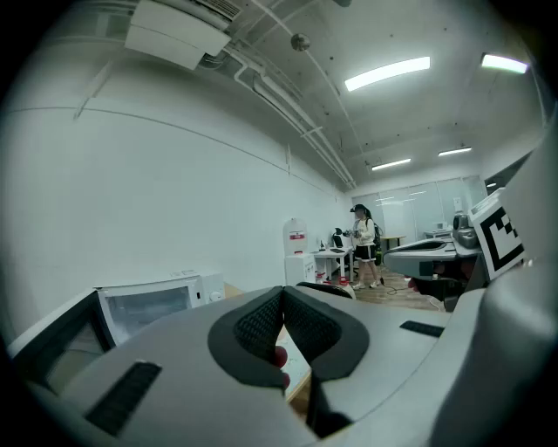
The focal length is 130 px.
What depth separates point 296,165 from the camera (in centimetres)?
228.0

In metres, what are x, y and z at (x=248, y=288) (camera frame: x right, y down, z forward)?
(-0.323, 0.669, 1.230)

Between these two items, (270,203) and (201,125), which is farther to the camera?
(270,203)

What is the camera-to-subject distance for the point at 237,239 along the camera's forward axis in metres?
1.225

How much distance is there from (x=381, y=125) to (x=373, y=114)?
0.528m

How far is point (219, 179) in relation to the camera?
1144mm

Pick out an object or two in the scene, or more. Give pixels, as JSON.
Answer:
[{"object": "microwave", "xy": [147, 306]}]

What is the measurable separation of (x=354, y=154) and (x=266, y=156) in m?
3.693

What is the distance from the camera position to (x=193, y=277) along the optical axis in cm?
38.0

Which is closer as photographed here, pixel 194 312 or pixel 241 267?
pixel 194 312

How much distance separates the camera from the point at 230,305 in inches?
2.92

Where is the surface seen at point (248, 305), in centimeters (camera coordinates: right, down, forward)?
(-2.0, 5.4, 7.6)

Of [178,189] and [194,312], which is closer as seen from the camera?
[194,312]

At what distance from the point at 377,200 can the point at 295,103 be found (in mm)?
4552

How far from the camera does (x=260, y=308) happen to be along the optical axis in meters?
0.076

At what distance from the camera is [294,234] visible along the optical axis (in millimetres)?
1685

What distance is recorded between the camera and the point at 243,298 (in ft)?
0.279

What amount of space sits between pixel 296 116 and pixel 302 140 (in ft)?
3.436
